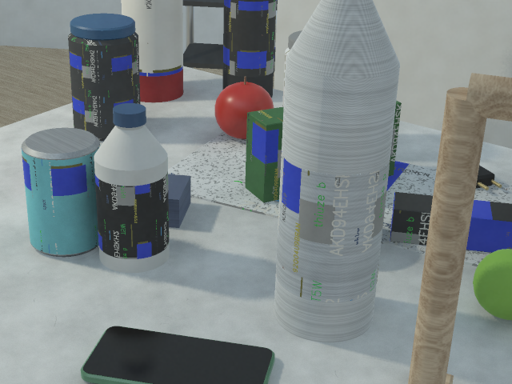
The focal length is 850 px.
Operator: how far the phone at (x=174, y=360) from the jar at (x=102, y=69)
Measure in cm. A rough figure will do. Leave out the unit.
Robot: 49
Operator: The bottle at (x=132, y=194) is how far from the camera, in cm? A rough figure will do. Leave out the unit.
Robot: 77
Operator: From where this photo was taken, how far away is the spot at pixel (x=221, y=340), in cm? A rough figure will do. Leave out the unit.
Robot: 72
Operator: how far away is the phone at (x=174, y=360) from the camera in this shot
Measure in cm. A rough figure will do. Leave out the unit.
Robot: 68
Operator: The can at (x=61, y=190) or the jar at (x=102, y=69): which one is farther away from the camera?
Robot: jar
Operator: Along the viewing direction, how far away is the spot at pixel (x=154, y=204), in cm? A rough figure will do. Leave out the unit.
Robot: 79
Operator: Can you tell how far the spot at pixel (x=53, y=253) is from the camera, in cm? A rough figure will do. Leave out the unit.
Robot: 83
